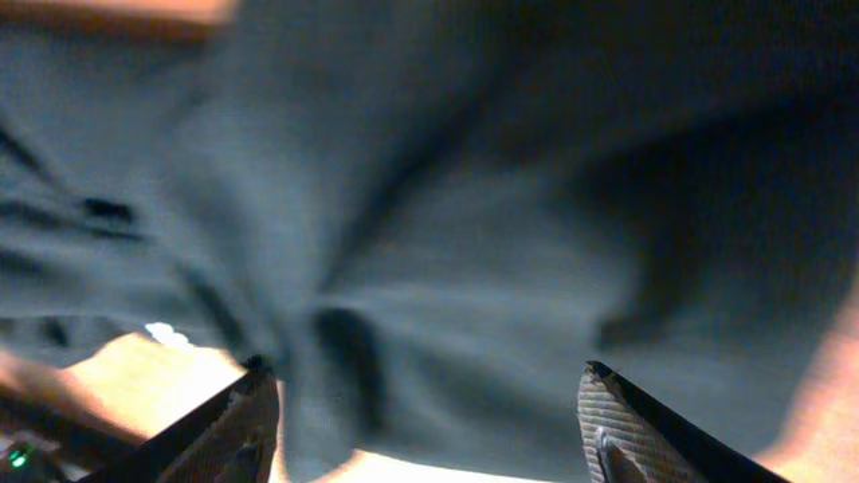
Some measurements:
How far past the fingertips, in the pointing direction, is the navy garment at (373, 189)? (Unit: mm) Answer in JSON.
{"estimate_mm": 52}
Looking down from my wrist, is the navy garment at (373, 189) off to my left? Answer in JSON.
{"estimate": true}
